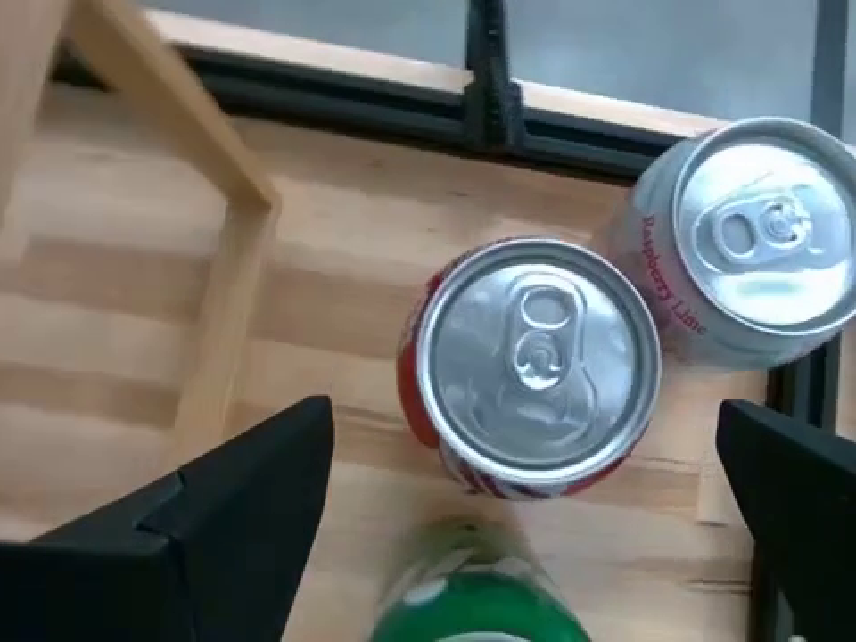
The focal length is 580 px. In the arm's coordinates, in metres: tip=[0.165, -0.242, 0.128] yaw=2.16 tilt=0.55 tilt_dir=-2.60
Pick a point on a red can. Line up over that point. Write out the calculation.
Red can: pixel (526, 364)
Going straight down, the gripper lands at: (531, 420)
Error right in the image ≈ -0.001 m
Error up in the image ≈ 0.013 m
Image right, in the arm's axes = (cos(yaw), sin(yaw)) = (cos(2.16), sin(2.16)) = (-0.556, 0.831)
Image up, in the arm's axes = (-sin(yaw), cos(yaw)) = (-0.831, -0.556)
Move = error right × image right + error up × image up = -0.001 × (-0.556, 0.831) + 0.013 × (-0.831, -0.556) = (-0.010, -0.008) m
New position = tip + move = (0.165, -0.242) + (-0.010, -0.008) = (0.155, -0.250) m
Distance to move = √((-0.010)² + (-0.008)²) = 0.013 m
Lined up before the move (within 0.02 m)? 0.013 < 0.02, so yes
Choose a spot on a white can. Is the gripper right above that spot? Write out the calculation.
White can: pixel (760, 232)
Going straight down, the gripper lands at: (531, 420)
Error right in the image ≈ 0.057 m
Error up in the image ≈ 0.045 m
Image right, in the arm's axes = (cos(yaw), sin(yaw)) = (cos(2.16), sin(2.16)) = (-0.556, 0.831)
Image up, in the arm's axes = (-sin(yaw), cos(yaw)) = (-0.831, -0.556)
Move = error right × image right + error up × image up = 0.057 × (-0.556, 0.831) + 0.045 × (-0.831, -0.556) = (-0.069, 0.022) m
New position = tip + move = (0.165, -0.242) + (-0.069, 0.022) = (0.096, -0.220) m
Distance to move = √((-0.069)² + 0.022²) = 0.072 m
Lined up (within 0.02 m)? 0.072 ≥ 0.02, so no
